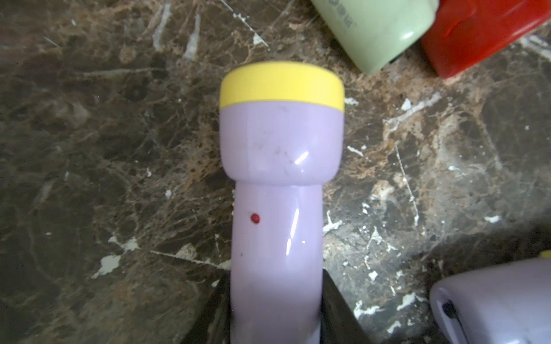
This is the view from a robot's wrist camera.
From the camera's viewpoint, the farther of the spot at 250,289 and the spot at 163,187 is the spot at 163,187.
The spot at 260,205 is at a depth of 6.6 cm.
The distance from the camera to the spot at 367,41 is 8.8 cm.
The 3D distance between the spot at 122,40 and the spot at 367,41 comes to 11.9 cm.
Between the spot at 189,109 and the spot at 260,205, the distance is 6.6 cm.
